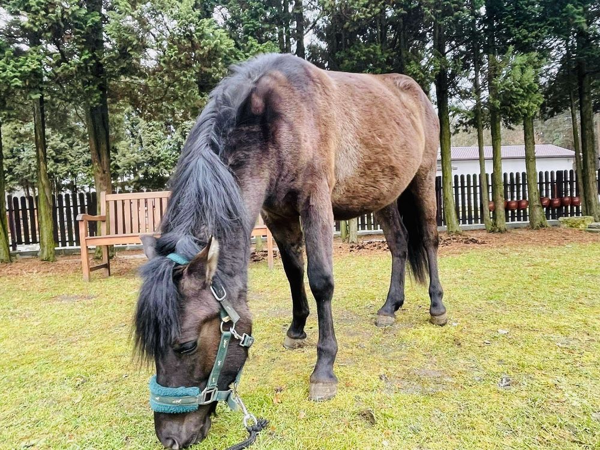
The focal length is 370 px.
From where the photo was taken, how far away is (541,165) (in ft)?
90.8

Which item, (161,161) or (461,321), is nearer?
(461,321)

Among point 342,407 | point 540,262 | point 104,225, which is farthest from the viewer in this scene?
point 104,225

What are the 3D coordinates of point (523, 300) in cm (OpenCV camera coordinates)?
(226, 77, 375)

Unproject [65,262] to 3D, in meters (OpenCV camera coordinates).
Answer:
(-4.81, 0.77, 7.62)

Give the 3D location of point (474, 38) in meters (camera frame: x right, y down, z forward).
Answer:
(4.05, -4.32, 8.59)

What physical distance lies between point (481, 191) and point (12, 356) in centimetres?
1032

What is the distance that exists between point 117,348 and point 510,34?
9647mm

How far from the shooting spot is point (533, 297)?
12.6 feet

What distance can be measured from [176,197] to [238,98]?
2.36ft

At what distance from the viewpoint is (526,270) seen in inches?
203

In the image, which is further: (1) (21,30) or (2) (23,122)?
(2) (23,122)

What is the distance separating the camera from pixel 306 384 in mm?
2270

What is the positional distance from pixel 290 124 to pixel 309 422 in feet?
5.36

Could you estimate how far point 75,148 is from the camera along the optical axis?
40.3 ft

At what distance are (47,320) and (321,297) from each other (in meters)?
3.14

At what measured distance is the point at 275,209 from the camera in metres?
2.47

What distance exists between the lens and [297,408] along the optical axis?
6.57 feet

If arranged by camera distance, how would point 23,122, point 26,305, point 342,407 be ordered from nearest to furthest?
1. point 342,407
2. point 26,305
3. point 23,122

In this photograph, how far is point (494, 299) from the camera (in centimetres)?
387

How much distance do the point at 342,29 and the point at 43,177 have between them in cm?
678

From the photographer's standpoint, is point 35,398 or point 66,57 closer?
point 35,398

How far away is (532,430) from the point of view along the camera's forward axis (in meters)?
1.71
